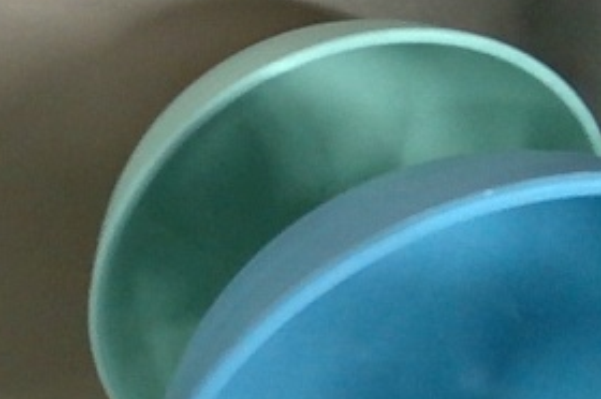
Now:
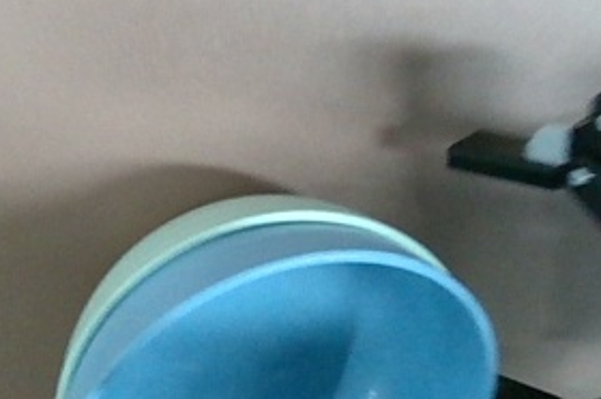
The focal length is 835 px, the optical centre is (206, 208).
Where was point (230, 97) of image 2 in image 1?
out of view
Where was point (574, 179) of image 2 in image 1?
out of view
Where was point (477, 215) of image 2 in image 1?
out of view
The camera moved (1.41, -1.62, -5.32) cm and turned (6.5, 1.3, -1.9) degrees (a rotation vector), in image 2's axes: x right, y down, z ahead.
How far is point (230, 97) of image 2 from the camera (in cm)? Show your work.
Same point in image 1: out of view, so can't triangulate
Estimated depth ≈ 27.0 cm
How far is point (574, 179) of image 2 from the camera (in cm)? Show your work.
Same point in image 1: out of view, so can't triangulate
Estimated depth ≈ 23.8 cm
